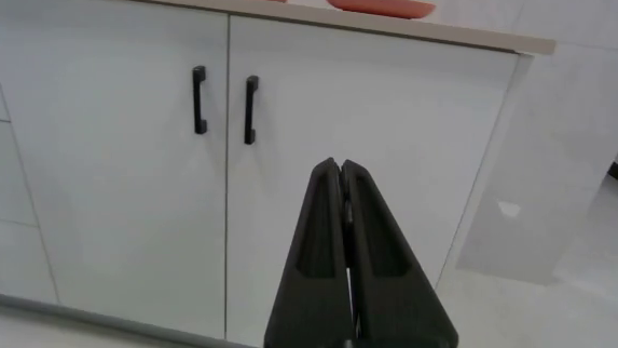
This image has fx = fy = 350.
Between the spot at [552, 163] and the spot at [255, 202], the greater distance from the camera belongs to the spot at [552, 163].
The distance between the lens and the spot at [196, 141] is 58.3 cm.
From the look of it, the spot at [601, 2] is 89.3 cm from the camera.
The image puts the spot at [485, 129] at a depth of 48.4 cm.
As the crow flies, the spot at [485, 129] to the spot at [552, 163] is 79.2 cm.
